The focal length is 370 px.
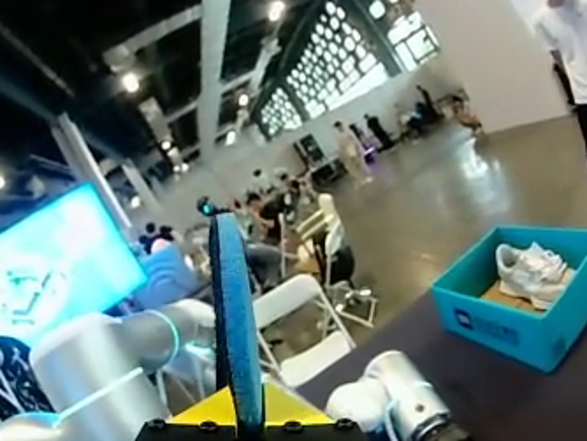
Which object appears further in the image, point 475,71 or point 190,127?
point 190,127

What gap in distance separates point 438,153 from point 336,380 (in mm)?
6296

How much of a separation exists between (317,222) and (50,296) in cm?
210.9

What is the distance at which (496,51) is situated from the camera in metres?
4.750

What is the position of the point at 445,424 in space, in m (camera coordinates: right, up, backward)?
(0.256, -0.321, -0.498)

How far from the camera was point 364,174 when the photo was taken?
7.597 m

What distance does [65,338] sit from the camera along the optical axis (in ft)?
1.096

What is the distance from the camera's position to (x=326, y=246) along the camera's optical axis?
104.09 inches

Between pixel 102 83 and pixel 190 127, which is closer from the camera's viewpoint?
pixel 102 83

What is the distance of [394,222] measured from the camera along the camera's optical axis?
467.2cm

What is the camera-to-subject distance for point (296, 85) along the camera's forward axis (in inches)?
311.71

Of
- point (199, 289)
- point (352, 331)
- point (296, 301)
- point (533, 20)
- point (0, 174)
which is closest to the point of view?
point (296, 301)

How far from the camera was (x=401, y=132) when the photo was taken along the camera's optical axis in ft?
25.635

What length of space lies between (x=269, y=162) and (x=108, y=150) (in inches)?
134.48

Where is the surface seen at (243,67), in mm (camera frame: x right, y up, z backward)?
(-1034, 3394, -7635)

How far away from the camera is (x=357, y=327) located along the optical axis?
2799mm

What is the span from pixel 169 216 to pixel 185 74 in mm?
3031
